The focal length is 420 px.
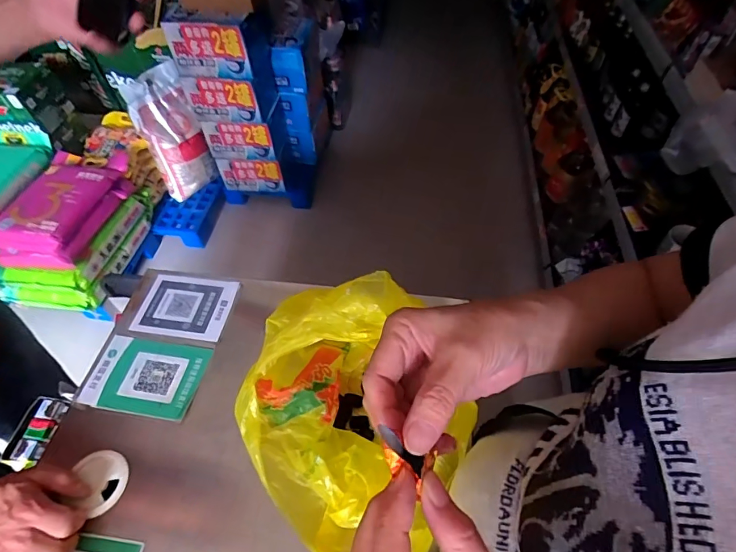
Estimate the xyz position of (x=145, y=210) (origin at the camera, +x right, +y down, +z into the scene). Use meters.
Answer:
(-0.920, -0.271, 1.740)

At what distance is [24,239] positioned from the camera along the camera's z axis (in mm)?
1350

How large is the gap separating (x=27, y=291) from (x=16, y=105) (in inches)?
26.58

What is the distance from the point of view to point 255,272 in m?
2.061

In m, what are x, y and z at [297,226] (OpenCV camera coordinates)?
(-0.344, -0.239, 2.044)

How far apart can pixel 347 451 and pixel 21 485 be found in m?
0.332

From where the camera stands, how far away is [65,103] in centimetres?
166.5

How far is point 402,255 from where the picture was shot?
2.419 meters

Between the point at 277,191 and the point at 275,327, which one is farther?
the point at 277,191

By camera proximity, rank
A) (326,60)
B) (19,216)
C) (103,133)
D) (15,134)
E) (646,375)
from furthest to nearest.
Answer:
1. (326,60)
2. (103,133)
3. (15,134)
4. (19,216)
5. (646,375)

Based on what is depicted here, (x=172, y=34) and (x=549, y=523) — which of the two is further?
(x=172, y=34)

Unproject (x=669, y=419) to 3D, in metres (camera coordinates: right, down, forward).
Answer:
(0.142, 0.068, 0.199)

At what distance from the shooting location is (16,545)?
39.8cm

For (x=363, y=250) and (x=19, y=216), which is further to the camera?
(x=363, y=250)

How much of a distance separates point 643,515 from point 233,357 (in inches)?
19.49

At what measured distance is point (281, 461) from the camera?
434mm

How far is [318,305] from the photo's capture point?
511 mm

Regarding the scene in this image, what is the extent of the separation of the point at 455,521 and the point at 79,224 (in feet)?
5.302

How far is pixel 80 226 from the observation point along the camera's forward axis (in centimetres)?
142.6

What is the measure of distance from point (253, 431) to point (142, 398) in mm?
202

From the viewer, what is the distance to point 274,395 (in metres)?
0.428

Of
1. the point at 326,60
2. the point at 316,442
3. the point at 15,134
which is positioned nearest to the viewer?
the point at 316,442

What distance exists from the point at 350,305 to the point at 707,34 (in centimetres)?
101.6
